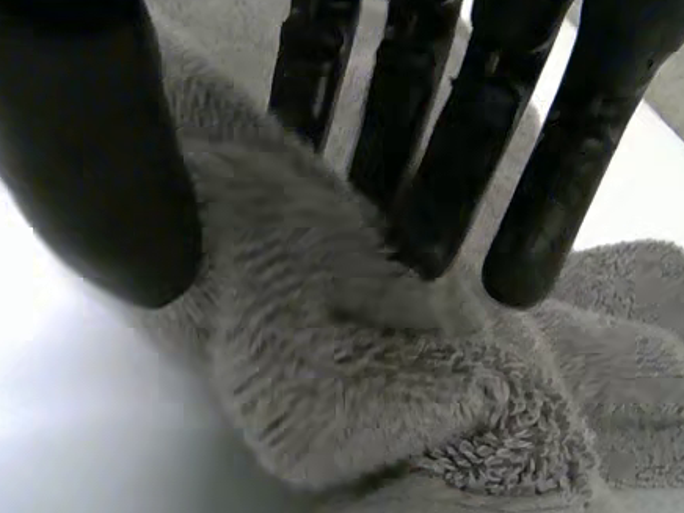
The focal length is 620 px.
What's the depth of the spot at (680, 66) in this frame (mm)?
629 mm.
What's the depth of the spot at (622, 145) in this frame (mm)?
541 mm.
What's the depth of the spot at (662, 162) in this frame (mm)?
560 mm.
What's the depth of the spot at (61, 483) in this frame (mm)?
207 mm.
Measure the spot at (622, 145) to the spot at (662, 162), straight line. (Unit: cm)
5.0 cm.
